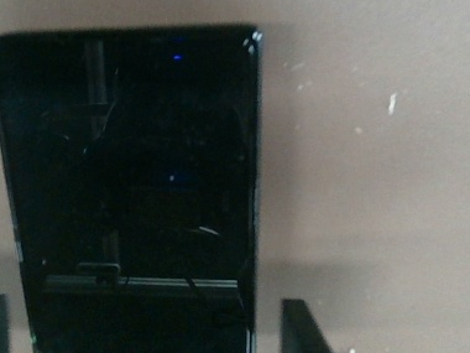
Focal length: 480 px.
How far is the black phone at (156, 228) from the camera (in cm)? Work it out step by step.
Real size ≈ 6.8 cm
Endpoints: (14, 228), (256, 228)
Size in the image = 256 − 14 = 242 px
Distance = focal length × real size ÷ size in the image = 480 × 6.8 ÷ 242 = 13.5 cm
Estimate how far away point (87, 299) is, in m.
0.141
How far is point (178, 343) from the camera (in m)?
0.145
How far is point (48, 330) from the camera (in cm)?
14.4
